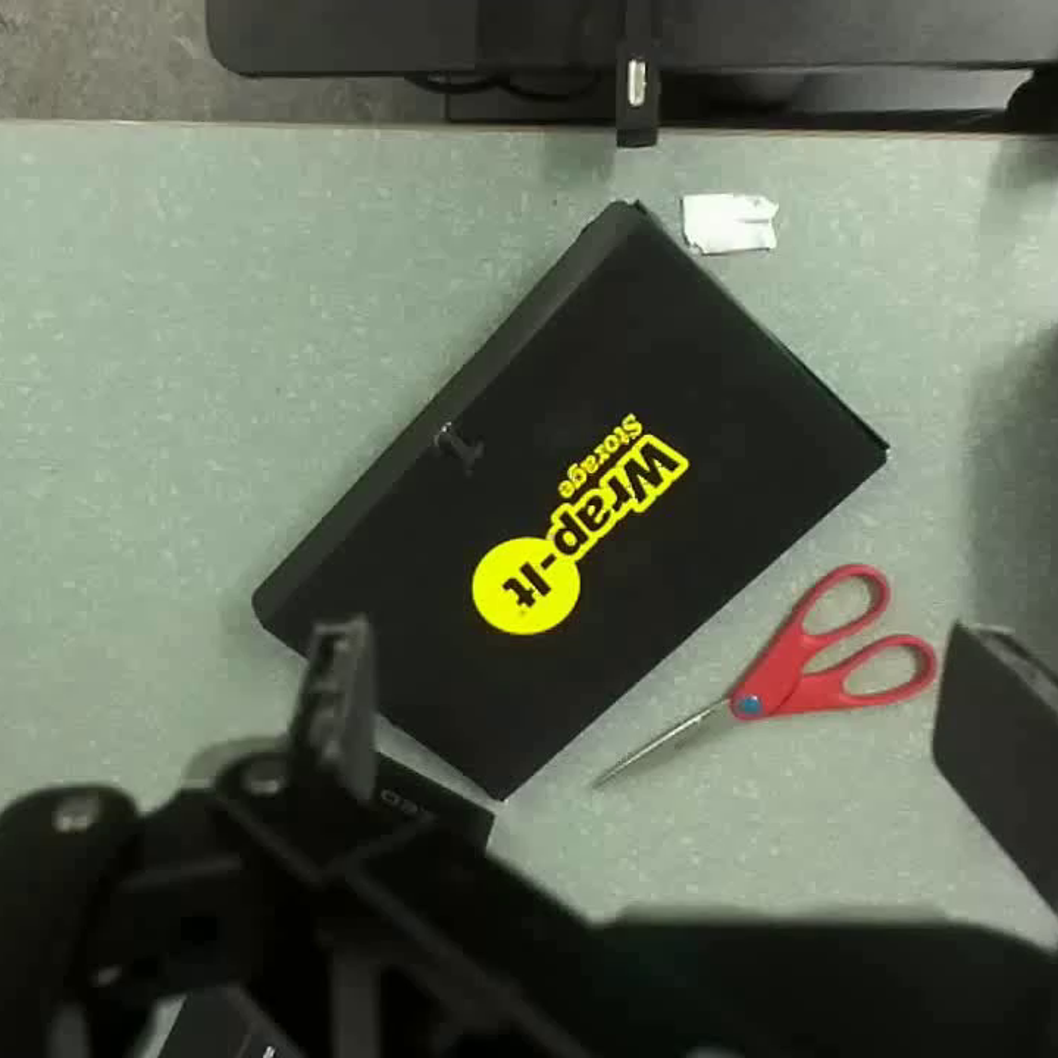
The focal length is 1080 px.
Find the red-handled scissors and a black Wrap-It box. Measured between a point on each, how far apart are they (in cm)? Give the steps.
Red-handled scissors: at (775, 692), depth ≈ 53.7 cm
Black Wrap-It box: at (632, 450), depth ≈ 48.7 cm
Difference in the image plane ≈ 14.2 cm
Depth difference = 53.7 − 48.7 = 5.0 cm
Total distance = √(difference in the image plane² + depth difference²) = √(14.2² + 5.0²) = 15.1 cm
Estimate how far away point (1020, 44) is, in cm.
44.8
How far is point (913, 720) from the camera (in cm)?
52.8
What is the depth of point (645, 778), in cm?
56.3
